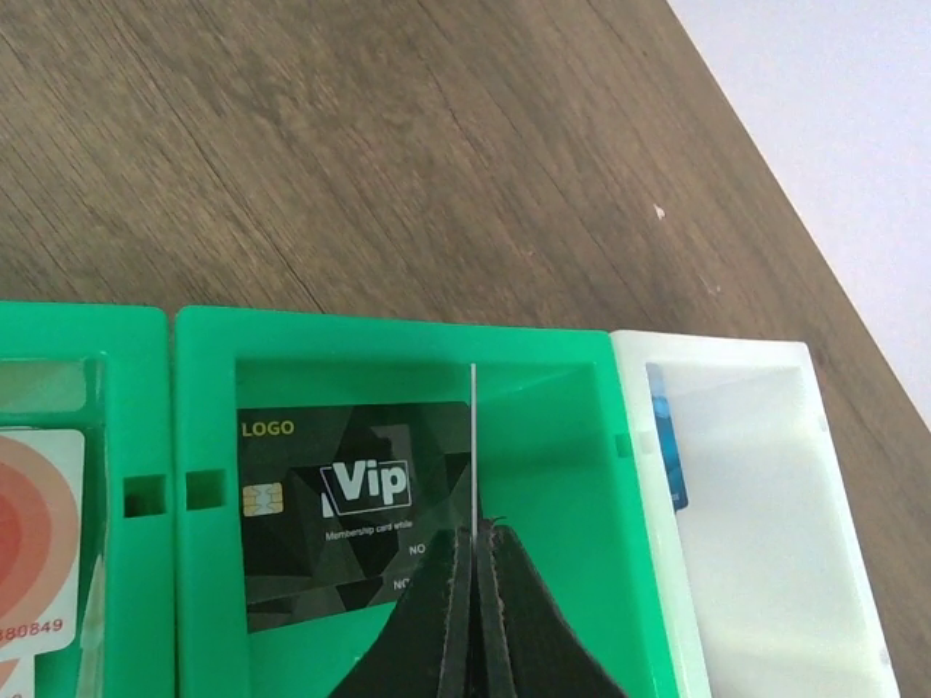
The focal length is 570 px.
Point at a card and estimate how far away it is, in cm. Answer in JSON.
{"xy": [44, 458], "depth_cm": 14.5}
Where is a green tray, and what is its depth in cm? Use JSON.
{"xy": [557, 473], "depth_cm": 18.0}
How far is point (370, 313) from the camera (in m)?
0.221
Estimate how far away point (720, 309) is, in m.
0.357
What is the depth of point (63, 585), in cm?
14.2
